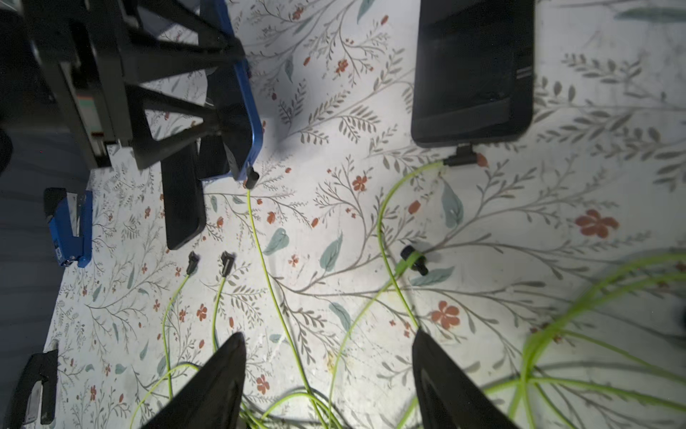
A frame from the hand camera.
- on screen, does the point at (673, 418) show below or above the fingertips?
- below
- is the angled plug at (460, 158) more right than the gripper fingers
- yes
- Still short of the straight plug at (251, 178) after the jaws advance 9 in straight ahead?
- no
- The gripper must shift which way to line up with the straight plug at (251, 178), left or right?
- left
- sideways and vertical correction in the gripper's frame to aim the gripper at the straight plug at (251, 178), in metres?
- left: 0.063 m, then up: 0.026 m
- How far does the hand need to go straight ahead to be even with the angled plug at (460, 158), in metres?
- around 0.095 m
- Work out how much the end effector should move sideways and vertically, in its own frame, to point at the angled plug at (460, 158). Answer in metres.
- right: 0.083 m, then up: 0.045 m
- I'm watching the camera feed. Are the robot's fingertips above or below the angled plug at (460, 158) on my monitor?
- below
